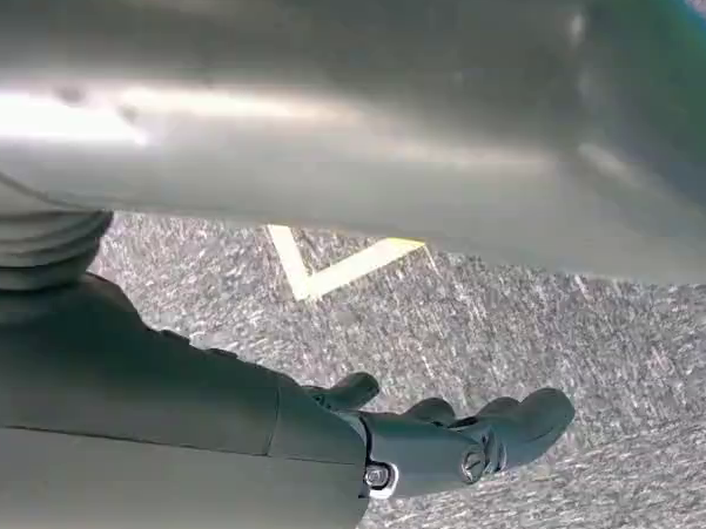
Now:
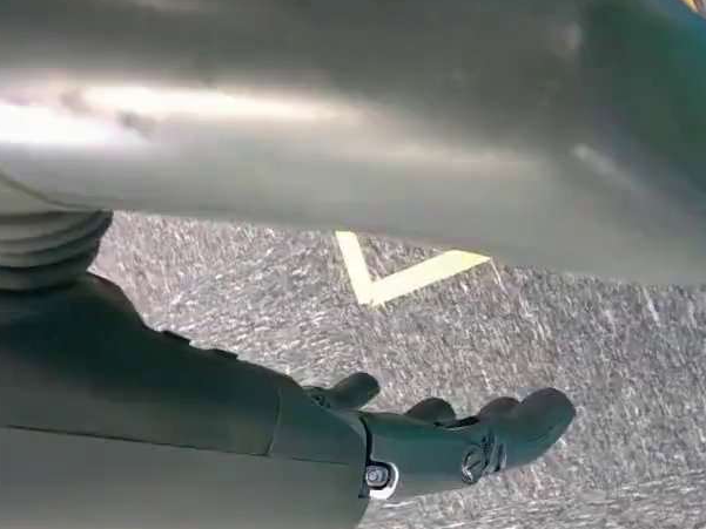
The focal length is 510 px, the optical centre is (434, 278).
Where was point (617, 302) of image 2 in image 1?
[546, 277]
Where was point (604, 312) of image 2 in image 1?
[535, 288]
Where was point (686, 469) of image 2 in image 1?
[622, 435]
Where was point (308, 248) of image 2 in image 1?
[242, 246]
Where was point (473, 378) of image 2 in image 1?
[415, 365]
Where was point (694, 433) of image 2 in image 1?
[627, 399]
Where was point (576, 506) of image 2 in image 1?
[522, 484]
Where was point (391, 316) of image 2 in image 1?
[329, 309]
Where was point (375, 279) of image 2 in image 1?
[311, 273]
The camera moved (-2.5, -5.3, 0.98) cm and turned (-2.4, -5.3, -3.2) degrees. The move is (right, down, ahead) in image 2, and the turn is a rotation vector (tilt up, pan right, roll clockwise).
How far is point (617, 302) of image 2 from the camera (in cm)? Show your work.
Match in image 1: (546, 277)
Lens distortion: small
With the camera's turn undone = (546, 277) rotated by (2.4, 5.3, 3.2) degrees = (597, 263)
Parallax in y = 263 - 302 = -39 px
Pixels from centre = 263 - 278 = -15 px
Depth = (focal length · move down - pixels from centre · move ahead) / parallax = (510 · (-5.3) - (-15) · 0.98) / (-39) = (-2703 - (-14.7)) / (-39) = -2688.3 / (-39) = 68.9 cm
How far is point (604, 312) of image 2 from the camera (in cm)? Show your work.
Match in image 1: (535, 288)
Lens distortion: small
With the camera's turn undone = (535, 288) rotated by (2.4, 5.3, 3.2) degrees = (585, 274)
Parallax in y = 274 - 312 = -38 px
Pixels from centre = 274 - 278 = -4 px
Depth = (focal length · move down - pixels from centre · move ahead) / parallax = (510 · (-5.3) - (-4) · 0.98) / (-38) = (-2703 - (-3.92)) / (-38) = -2699.08 / (-38) = 71.0 cm
